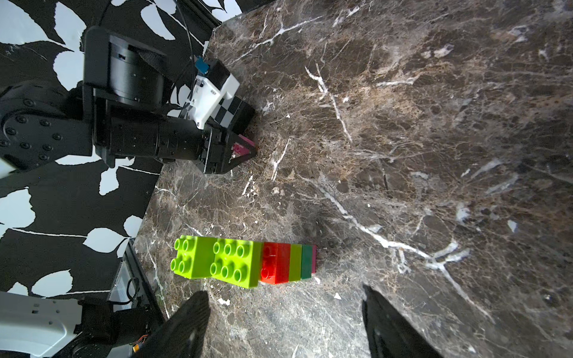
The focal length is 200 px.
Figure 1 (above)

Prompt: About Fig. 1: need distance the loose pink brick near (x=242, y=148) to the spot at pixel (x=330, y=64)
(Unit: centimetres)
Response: 18.9 centimeters

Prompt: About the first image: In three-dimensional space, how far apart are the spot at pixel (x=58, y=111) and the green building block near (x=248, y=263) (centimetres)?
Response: 23.1 centimeters

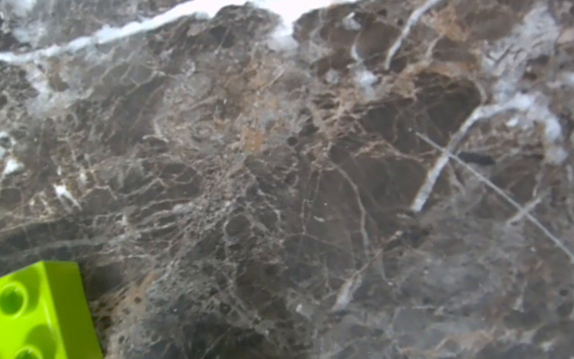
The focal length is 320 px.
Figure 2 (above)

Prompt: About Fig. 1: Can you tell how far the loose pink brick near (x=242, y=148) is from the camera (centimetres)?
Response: 34.3 centimeters

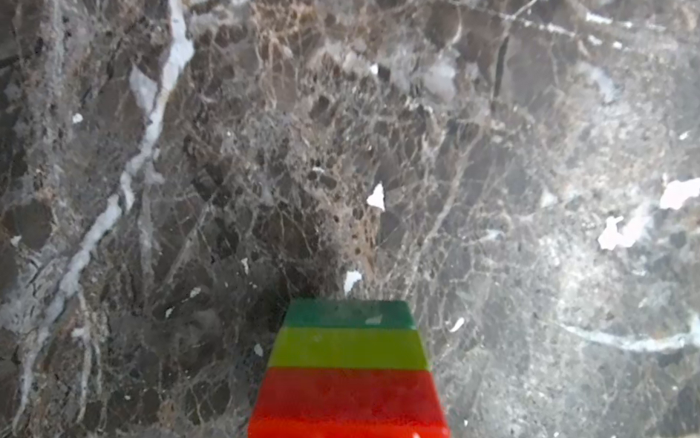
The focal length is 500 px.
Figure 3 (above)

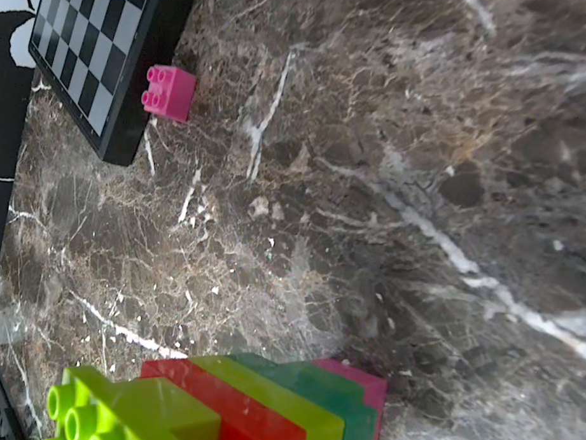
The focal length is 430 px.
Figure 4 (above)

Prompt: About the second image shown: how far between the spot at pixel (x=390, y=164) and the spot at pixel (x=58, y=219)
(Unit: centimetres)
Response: 11.6 centimeters

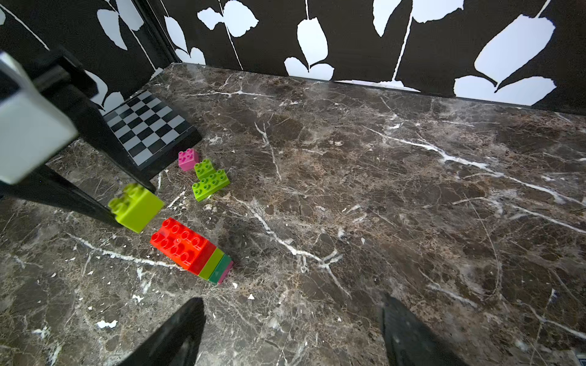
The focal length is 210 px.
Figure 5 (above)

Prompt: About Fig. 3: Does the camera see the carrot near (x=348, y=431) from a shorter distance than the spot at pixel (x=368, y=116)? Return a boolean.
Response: True

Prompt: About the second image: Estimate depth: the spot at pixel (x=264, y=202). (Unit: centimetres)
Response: 11.0 centimeters

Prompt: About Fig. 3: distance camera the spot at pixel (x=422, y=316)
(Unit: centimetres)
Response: 17.5 centimeters

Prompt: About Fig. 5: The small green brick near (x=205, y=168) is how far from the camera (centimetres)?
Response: 37.4 centimeters

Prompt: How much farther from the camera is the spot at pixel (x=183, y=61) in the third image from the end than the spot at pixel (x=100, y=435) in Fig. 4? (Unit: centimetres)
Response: 6.7 centimeters

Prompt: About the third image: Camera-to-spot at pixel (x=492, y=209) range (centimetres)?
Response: 17.0 centimeters

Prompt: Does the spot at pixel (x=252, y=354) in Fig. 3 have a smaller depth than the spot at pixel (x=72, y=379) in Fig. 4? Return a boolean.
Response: False

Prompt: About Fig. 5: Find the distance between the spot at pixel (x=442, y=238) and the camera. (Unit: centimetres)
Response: 26.5 centimeters

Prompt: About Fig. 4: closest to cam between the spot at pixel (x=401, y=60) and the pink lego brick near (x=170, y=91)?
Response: The spot at pixel (x=401, y=60)

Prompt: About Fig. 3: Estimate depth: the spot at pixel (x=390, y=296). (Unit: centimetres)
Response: 17.4 centimeters

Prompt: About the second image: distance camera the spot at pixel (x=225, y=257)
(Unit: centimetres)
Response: 10.4 centimeters

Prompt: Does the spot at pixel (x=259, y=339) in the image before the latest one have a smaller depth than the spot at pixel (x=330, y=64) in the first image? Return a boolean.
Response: True

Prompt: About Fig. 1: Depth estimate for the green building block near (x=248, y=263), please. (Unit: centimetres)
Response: 15.2 centimeters

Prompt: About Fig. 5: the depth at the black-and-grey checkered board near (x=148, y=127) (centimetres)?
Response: 46.3 centimeters

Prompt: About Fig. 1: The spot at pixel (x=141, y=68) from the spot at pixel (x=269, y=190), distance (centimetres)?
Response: 21.3 centimeters

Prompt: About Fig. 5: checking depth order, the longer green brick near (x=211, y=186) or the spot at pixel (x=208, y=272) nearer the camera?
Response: The spot at pixel (x=208, y=272)

